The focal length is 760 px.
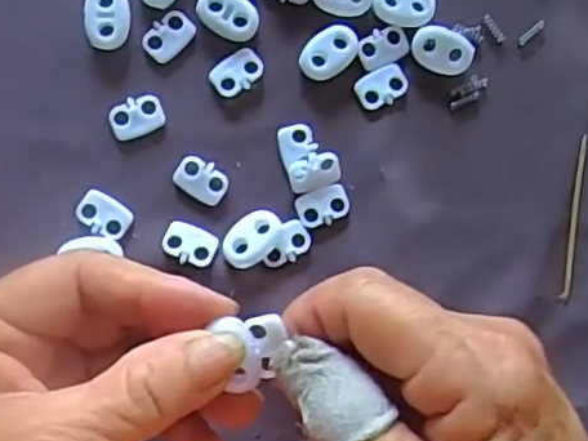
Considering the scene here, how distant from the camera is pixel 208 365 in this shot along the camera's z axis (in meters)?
0.203

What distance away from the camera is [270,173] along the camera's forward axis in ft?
0.889

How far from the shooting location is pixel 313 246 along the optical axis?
27.2 cm

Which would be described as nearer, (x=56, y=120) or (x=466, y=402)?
(x=466, y=402)

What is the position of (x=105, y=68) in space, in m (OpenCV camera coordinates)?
(-0.067, -0.053, 0.267)

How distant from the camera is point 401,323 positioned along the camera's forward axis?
0.627 ft

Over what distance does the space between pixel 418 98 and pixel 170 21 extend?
0.093 m

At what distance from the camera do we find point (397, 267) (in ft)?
0.896

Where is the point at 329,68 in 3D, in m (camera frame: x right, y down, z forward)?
(0.013, -0.054, 0.270)

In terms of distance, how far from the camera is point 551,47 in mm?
280

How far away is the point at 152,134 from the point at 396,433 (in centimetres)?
13.7

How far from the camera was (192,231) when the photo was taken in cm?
26.7

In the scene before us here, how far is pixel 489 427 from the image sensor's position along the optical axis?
0.178 metres

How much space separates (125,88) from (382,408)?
14.5cm

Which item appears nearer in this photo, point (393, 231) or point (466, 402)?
point (466, 402)

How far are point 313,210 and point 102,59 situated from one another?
0.092 m

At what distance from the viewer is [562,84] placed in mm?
280

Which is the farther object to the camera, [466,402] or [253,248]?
[253,248]

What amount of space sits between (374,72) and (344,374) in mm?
122

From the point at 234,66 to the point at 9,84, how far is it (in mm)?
78

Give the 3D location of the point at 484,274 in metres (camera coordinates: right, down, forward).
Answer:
(0.070, 0.020, 0.277)
